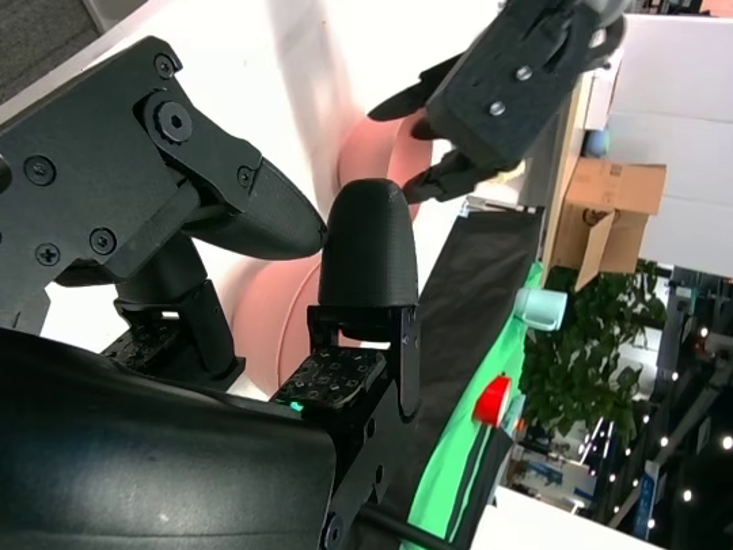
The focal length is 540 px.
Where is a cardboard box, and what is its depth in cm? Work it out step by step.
Position in the image: (610, 201)
Edges: (589, 282), (622, 164)
Size in the image = √((622 - 589)² + (282 - 164)²) = 123 px
Actual size ≈ 45.9 cm
Depth = focal length × actual size / size in the image = 540 × 45.9 / 123 = 201.5 cm
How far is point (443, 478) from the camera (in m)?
0.911
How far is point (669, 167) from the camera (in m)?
1.985
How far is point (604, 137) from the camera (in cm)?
202.1
